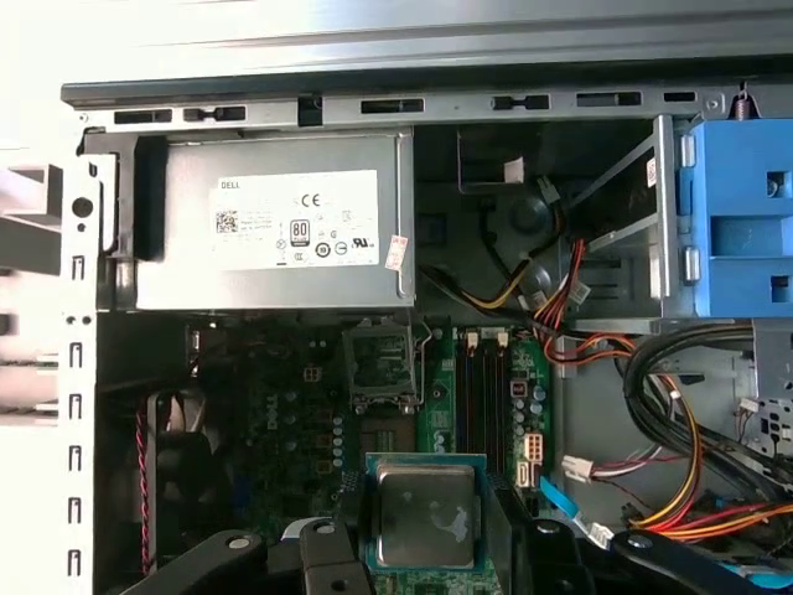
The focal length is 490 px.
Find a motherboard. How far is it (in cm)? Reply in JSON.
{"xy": [340, 396], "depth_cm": 35.8}
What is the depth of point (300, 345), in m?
0.362
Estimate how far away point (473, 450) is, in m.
0.348
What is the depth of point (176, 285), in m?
0.224
